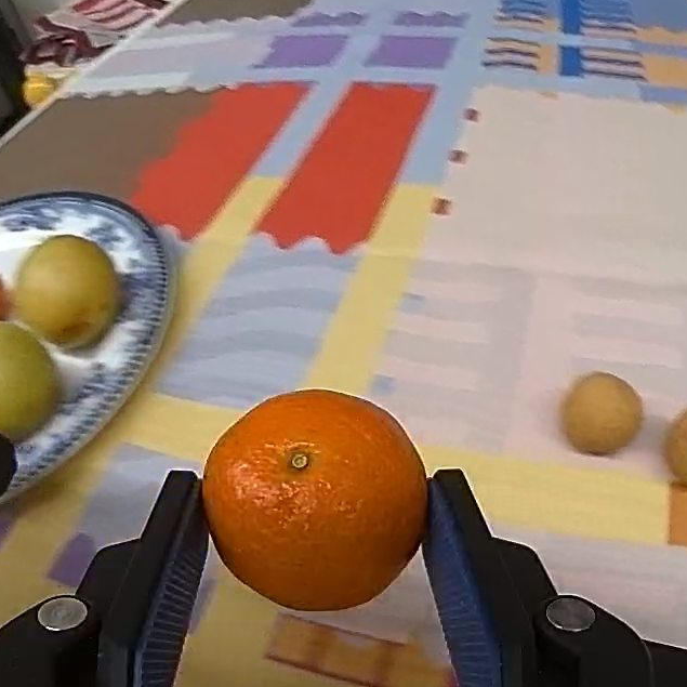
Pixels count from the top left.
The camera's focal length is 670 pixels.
To crop this photo so the larger orange at column 313, row 489 stays in but the green fruit at column 12, row 372 is cut off, which side should I trim from, left or right? -> left
A box must be placed so both the green fruit at column 12, row 372 and the larger orange at column 313, row 489 are to its left in the image. Which one should it sit just beside, the larger orange at column 313, row 489 or the green fruit at column 12, row 372? -> the larger orange
